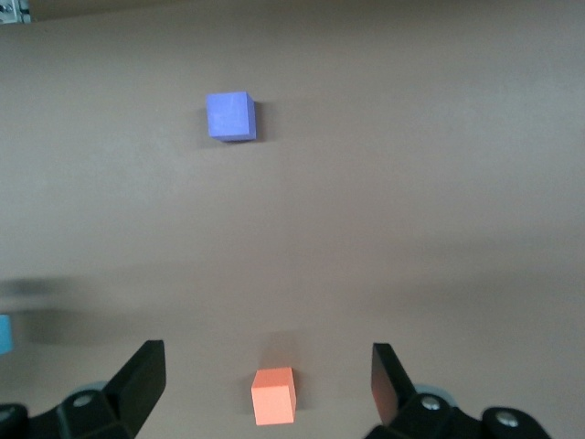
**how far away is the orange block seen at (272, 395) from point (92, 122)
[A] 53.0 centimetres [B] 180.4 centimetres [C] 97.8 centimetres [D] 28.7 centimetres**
[A] 53.0 centimetres

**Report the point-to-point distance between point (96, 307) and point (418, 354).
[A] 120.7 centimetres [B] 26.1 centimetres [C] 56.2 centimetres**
[C] 56.2 centimetres

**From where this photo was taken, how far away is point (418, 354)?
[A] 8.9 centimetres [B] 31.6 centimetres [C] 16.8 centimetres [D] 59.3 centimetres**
[D] 59.3 centimetres

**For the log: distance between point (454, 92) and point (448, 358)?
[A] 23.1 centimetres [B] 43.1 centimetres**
[B] 43.1 centimetres

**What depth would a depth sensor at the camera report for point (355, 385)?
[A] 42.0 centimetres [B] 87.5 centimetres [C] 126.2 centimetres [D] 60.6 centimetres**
[D] 60.6 centimetres

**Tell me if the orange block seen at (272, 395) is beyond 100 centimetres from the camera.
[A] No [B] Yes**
[A] No

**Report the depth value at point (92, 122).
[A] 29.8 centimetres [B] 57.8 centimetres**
[B] 57.8 centimetres

